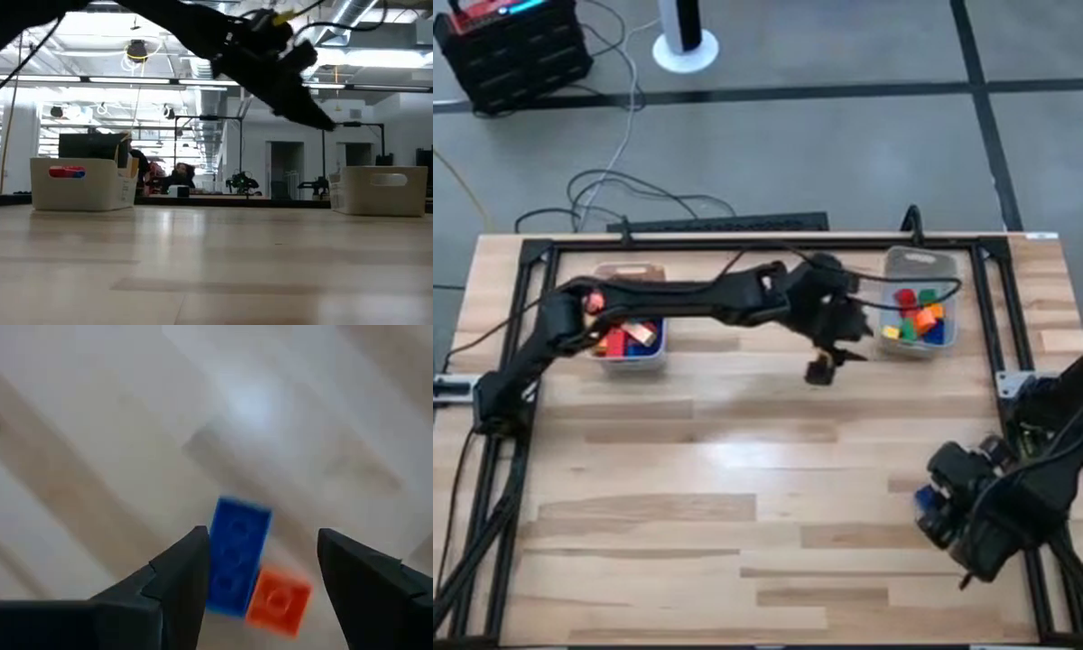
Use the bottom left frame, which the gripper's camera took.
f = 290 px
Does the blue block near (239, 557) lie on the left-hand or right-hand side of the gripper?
left
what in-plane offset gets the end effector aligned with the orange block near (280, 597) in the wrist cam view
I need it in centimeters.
right 1.2 centimeters / down 6.0 centimeters
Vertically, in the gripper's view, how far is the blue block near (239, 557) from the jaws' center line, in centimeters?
down 3.8 centimeters
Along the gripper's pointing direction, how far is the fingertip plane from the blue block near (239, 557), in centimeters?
4.5 centimeters
